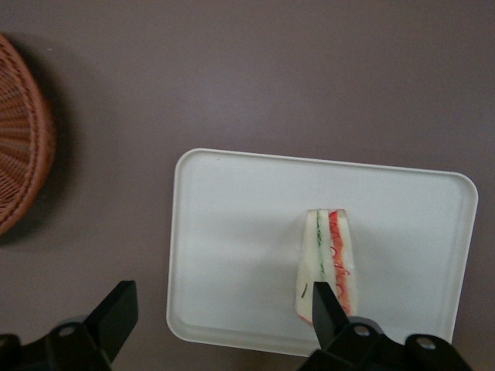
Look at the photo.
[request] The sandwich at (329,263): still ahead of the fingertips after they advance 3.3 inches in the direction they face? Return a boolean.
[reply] True
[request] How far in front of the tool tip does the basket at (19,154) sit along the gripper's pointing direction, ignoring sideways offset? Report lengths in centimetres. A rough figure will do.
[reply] 25 centimetres
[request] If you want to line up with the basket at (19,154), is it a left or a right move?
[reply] Left
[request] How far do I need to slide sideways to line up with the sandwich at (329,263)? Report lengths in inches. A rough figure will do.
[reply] 4 inches to the right
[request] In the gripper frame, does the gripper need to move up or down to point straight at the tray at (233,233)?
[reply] Down
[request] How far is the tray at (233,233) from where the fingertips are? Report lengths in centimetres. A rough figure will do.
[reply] 24 centimetres
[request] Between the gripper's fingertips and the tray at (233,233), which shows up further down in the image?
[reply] The gripper's fingertips
